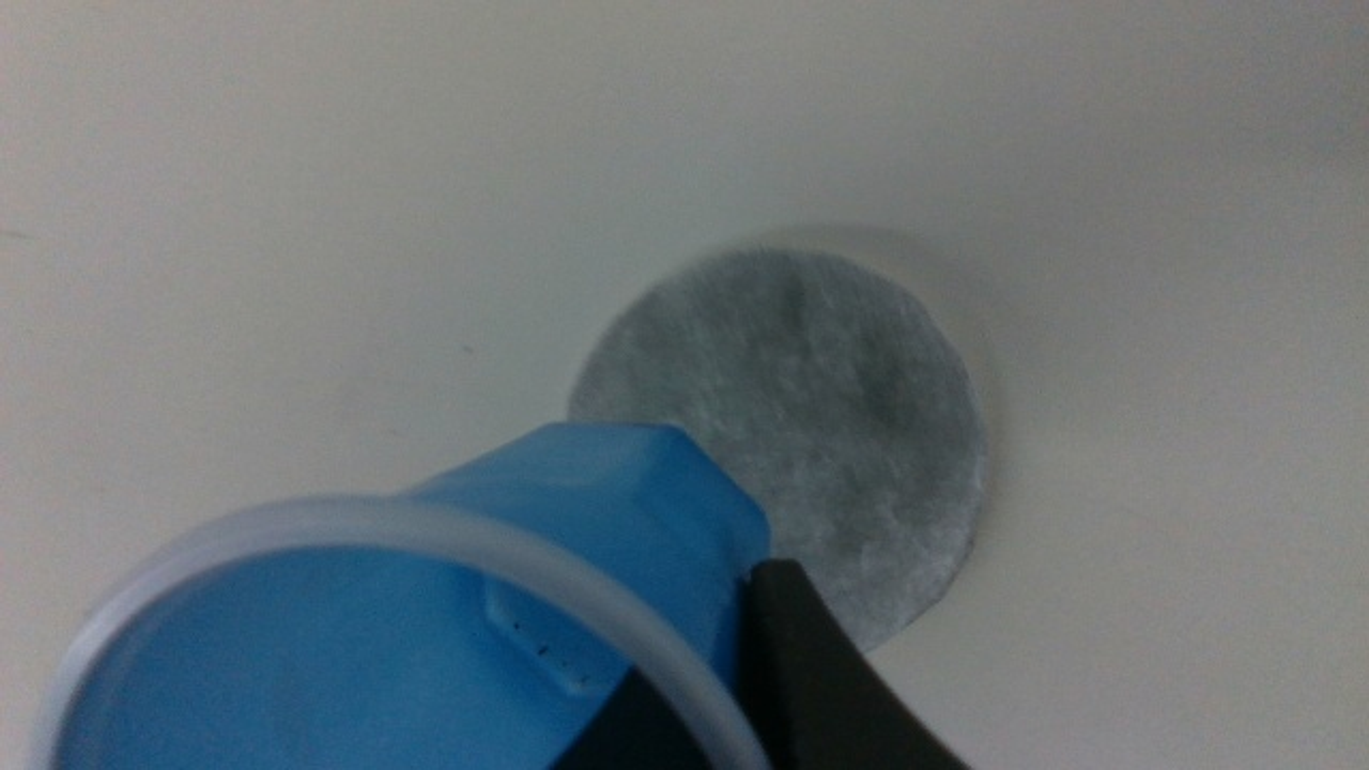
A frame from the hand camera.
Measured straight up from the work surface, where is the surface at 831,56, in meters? 0.00 m.
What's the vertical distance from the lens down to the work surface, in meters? 0.21 m.
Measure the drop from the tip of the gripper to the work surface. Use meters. 0.09 m.
